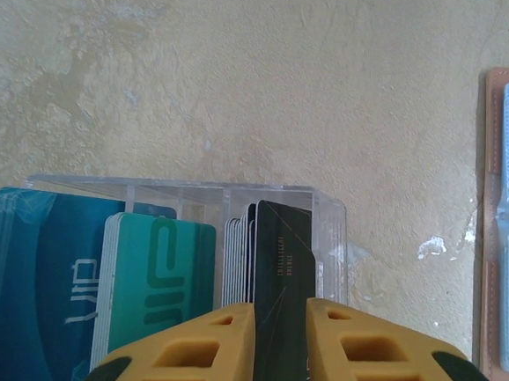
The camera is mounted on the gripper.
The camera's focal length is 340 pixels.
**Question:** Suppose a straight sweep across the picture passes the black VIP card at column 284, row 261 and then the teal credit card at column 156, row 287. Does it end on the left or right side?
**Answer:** left

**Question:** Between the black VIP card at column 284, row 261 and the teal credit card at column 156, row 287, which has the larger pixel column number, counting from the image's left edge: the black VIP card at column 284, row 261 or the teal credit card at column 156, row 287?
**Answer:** the black VIP card

